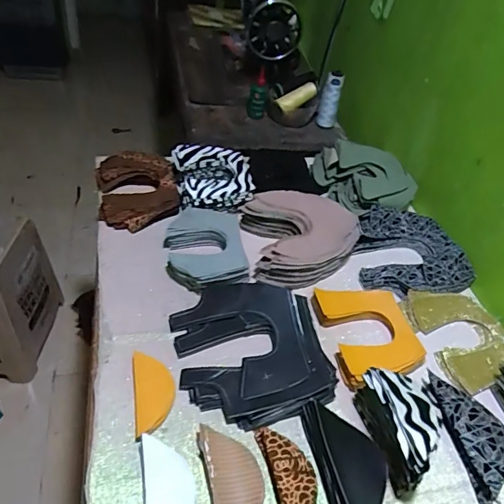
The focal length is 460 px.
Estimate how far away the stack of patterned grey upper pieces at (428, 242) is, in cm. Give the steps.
Edge pixels: (353, 254), (466, 254)
Real size ≈ 19.5 cm
Size in pixels = 466 - 353 = 113 px
Distance from the camera = focal length * real size / size in pixels = 460 * 19.5 / 113 = 79.4 cm
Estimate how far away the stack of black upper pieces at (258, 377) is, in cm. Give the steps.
Edge pixels: (179, 379), (338, 379)
Real size ≈ 21.3 cm
Size in pixels = 338 - 179 = 159 px
Distance from the camera = focal length * real size / size in pixels = 460 * 21.3 / 159 = 61.6 cm
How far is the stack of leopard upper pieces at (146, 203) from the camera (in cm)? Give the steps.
Edge pixels: (99, 191), (177, 191)
Real size ≈ 14.2 cm
Size in pixels = 177 - 99 = 78 px
Distance from the camera = focal length * real size / size in pixels = 460 * 14.2 / 78 = 83.7 cm
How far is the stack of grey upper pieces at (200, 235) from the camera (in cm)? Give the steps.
Edge pixels: (163, 247), (243, 247)
Real size ≈ 12.9 cm
Size in pixels = 243 - 163 = 80 px
Distance from the camera = focal length * real size / size in pixels = 460 * 12.9 / 80 = 74.2 cm
